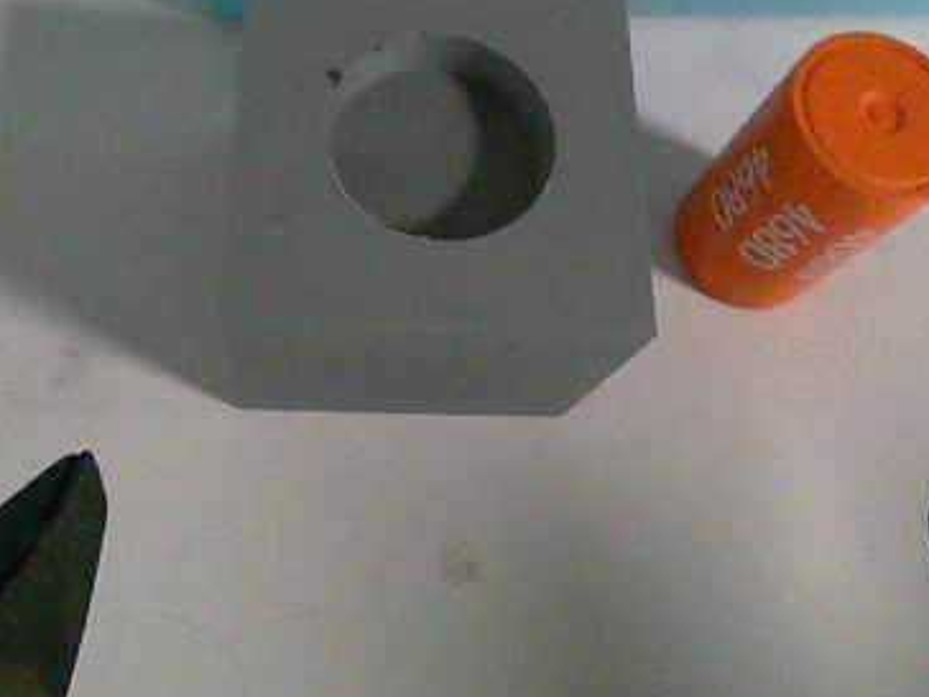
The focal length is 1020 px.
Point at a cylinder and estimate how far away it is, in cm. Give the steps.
Location: (820, 172)
Edges: (765, 103), (868, 246)
Span in the image = √((868 - 765)² + (246 - 103)²) = 176 px
Real span ≈ 4.3 cm
Distance = focal length · real span / span in the image = 1020 · 4.3 / 176 = 24.9 cm
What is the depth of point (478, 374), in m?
0.234
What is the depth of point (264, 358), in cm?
22.4
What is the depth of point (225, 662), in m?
0.249
